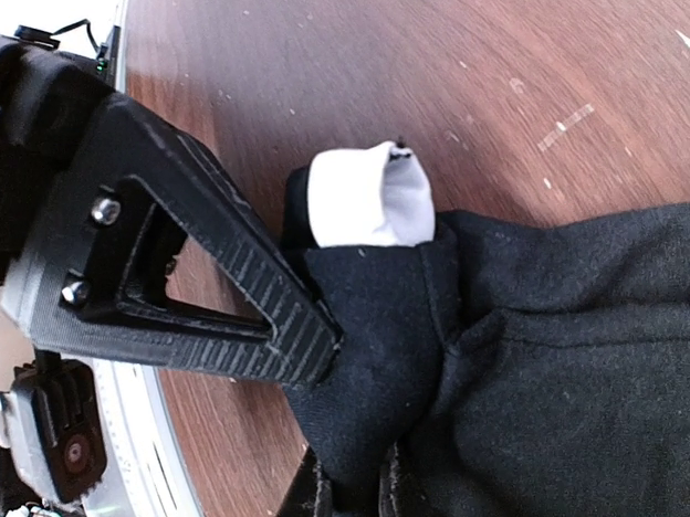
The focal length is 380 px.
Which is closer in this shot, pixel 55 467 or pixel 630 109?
pixel 630 109

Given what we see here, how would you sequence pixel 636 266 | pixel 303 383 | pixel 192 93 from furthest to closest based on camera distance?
pixel 192 93
pixel 303 383
pixel 636 266

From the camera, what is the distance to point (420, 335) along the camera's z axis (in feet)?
0.245

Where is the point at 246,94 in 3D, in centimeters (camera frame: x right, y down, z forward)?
(-4.6, -7.6, 15.9)

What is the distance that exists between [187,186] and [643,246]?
0.322ft

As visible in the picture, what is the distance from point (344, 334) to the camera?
0.268 ft

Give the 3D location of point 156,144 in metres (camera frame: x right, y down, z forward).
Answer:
(-0.041, -0.025, 0.071)

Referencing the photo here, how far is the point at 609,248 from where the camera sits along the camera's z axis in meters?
0.066

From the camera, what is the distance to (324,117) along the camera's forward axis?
12.8 cm

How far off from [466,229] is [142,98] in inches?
11.19

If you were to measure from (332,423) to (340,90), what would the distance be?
0.106 metres

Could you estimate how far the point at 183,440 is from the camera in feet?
0.622

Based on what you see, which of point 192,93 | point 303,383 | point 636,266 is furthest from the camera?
point 192,93

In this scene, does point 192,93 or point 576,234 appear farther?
point 192,93

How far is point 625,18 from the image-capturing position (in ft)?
0.212

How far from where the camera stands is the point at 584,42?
0.073m

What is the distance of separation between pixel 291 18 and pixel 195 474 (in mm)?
246

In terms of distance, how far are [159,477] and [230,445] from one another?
12.1 centimetres

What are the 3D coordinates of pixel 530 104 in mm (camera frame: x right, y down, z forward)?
(48, -40, 84)

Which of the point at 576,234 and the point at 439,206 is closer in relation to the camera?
the point at 576,234

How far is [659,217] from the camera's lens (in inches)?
2.38

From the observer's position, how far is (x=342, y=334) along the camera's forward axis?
3.29 inches

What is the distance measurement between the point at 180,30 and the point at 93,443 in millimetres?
264
